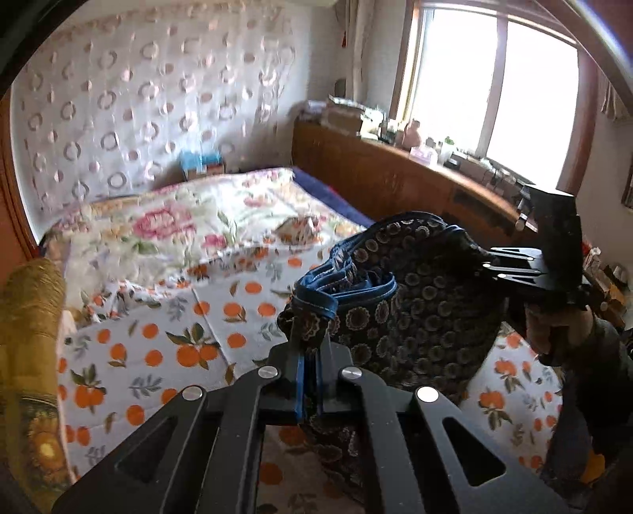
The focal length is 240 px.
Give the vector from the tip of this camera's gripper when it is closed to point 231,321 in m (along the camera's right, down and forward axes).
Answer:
(-0.091, 0.027, 0.141)

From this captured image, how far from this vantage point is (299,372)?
0.080 meters

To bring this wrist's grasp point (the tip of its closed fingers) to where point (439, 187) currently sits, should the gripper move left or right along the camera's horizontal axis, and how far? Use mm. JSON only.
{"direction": "right", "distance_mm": 768}

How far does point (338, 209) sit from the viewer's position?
110.6cm

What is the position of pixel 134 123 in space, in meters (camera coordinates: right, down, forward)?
(-1.227, -1.008, 1.160)

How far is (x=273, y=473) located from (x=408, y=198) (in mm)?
1589

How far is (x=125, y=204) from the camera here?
90.6 cm

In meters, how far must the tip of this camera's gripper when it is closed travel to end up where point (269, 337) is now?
0.144

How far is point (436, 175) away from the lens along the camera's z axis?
1.240 m

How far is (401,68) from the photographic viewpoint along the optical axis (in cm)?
135.7

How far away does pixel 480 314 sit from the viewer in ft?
0.585

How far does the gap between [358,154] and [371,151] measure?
0.119 meters

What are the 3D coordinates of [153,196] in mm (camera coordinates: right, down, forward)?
(-775, -354, 1000)

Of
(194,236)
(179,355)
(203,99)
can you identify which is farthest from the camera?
(203,99)

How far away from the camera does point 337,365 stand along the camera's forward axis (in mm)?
85

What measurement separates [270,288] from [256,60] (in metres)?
1.996

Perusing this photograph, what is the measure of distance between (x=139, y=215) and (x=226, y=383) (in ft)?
3.195

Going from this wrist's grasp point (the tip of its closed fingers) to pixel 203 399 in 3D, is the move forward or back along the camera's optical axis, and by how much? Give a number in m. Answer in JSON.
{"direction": "back", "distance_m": 0.067}

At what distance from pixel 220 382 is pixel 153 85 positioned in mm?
1901

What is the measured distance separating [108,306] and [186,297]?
0.336 metres

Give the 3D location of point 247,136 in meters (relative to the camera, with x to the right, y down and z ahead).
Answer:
(-0.519, -1.091, 1.784)

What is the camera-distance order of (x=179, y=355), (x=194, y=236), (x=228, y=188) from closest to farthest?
1. (x=179, y=355)
2. (x=194, y=236)
3. (x=228, y=188)

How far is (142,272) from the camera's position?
1.991 feet

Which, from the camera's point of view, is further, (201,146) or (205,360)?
(201,146)

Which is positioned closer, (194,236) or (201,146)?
(194,236)

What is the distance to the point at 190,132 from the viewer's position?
1.487 m
